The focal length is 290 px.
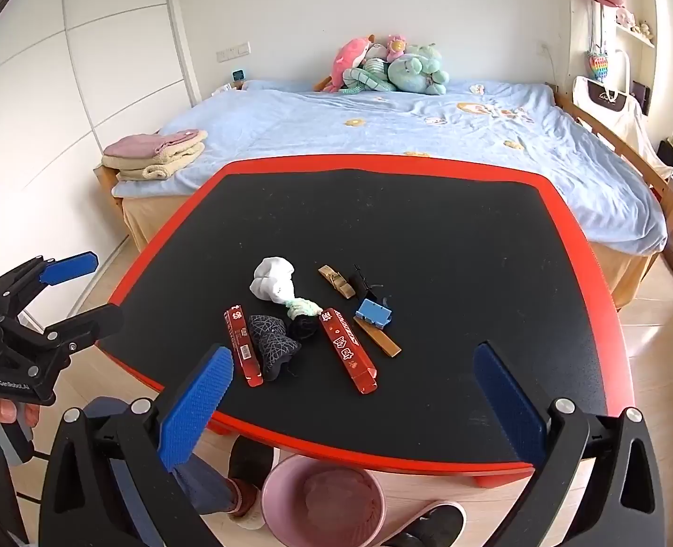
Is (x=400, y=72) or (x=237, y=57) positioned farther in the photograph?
(x=237, y=57)

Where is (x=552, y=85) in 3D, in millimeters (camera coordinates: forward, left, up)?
(978, -1156, 1011)

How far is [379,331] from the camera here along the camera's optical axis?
27.8cm

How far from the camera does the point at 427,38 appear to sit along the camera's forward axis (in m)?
1.08

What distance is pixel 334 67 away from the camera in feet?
3.90

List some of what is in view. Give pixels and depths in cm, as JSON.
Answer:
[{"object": "bed", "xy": [398, 115], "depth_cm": 90.1}, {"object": "pink bin", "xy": [323, 505], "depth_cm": 48.7}, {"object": "desk", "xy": [445, 241], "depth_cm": 35.5}, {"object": "green scrap", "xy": [303, 308], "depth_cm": 29.5}, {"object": "white wad", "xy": [273, 279], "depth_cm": 30.5}]

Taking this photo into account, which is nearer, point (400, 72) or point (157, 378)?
point (157, 378)

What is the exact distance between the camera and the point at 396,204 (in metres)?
0.42

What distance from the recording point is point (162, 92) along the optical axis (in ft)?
4.46

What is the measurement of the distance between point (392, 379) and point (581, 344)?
213mm

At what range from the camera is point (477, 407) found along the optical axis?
21.3 cm

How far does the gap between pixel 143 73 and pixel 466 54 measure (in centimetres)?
187.1

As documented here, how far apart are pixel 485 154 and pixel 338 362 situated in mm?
670

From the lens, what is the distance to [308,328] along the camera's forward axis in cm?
27.8

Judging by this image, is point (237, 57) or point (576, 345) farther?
point (237, 57)

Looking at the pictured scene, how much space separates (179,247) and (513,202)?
0.55 m

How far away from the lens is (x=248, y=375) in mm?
253

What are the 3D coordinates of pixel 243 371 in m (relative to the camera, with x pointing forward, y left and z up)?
(0.266, 0.093, -0.097)
